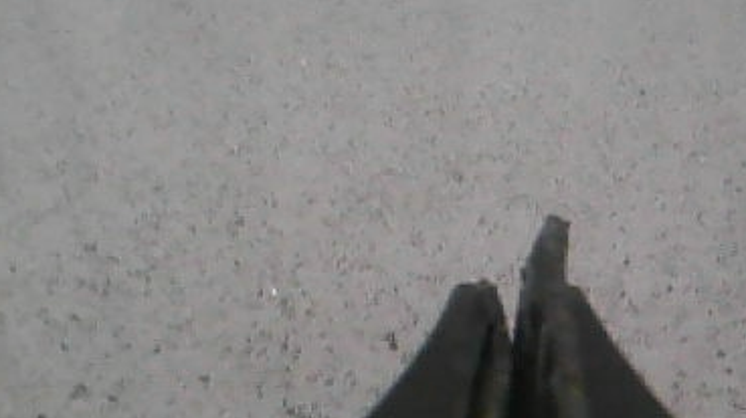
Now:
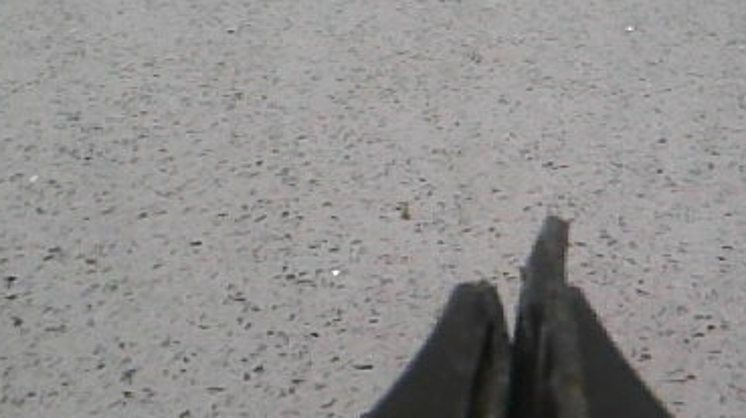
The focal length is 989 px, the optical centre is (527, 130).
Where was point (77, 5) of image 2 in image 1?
[88, 118]
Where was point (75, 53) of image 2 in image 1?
[89, 171]
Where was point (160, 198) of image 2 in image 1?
[172, 323]
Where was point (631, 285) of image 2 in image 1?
out of view
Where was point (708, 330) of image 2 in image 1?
out of view
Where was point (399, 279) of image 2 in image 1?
hidden
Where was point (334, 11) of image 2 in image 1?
[327, 120]
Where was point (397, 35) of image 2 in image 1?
[385, 145]
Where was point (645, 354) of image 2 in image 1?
out of view
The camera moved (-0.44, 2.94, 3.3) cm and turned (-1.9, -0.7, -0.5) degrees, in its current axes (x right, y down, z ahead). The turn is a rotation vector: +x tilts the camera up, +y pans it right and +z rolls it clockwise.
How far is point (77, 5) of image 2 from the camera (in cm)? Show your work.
Match in image 1: (88, 118)
Lens distortion: small
Corrected for the turn = (88, 118) rotated by (1.9, 0.7, 0.5) degrees = (102, 82)
Shift in y = 82 − 5 = 77 px
Pixels from centre = 82 − 130 = -48 px
Depth = (focal length × move down − pixels from centre × move ahead) ÷ shift = (989 × 2.94 − (-48) × 3.3) ÷ 77 = (2907.66 − (-158.4)) ÷ 77 = 3066.06 ÷ 77 = 39.8 cm
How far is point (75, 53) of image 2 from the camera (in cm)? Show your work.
Match in image 1: (89, 171)
Lens distortion: small
Corrected for the turn = (89, 171) rotated by (1.9, 0.7, 0.5) degrees = (104, 134)
Shift in y = 134 − 53 = 81 px
Pixels from centre = 134 − 130 = 4 px
Depth = (focal length × move down − pixels from centre × move ahead) ÷ shift = (989 × 2.94 − 4 × 3.3) ÷ 81 = (2907.66 − 13.2) ÷ 81 = 2894.46 ÷ 81 = 35.7 cm
